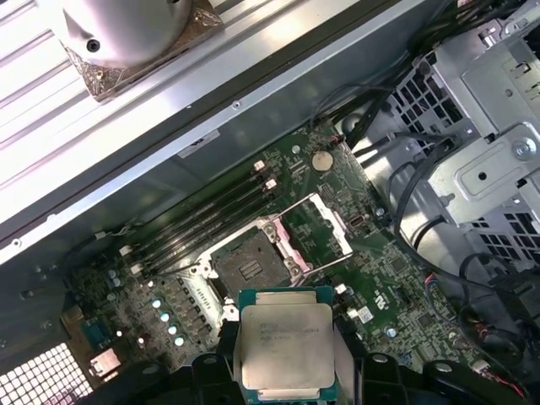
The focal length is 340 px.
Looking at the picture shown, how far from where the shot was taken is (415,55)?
28.2 centimetres

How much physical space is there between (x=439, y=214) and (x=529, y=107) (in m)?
0.123

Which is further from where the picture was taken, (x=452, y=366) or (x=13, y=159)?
(x=13, y=159)

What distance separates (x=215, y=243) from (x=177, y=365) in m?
0.121

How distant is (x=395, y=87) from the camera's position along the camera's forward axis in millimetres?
313

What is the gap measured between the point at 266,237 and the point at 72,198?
0.178m

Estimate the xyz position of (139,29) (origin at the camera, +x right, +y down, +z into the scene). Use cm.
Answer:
(-12.0, -16.5, 31.0)

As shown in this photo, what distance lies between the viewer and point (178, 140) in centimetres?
17.8

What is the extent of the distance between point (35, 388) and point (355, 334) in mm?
236

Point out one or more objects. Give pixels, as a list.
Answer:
- cpu cover (339,229)

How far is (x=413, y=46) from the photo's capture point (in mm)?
275

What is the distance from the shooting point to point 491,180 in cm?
24.1

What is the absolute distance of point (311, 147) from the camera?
328 millimetres

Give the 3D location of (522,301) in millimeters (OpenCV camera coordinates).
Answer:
(187, 70, 242)

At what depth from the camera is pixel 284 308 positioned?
156 millimetres

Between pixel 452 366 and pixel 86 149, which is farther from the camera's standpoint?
pixel 86 149

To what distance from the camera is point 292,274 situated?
1.030 ft
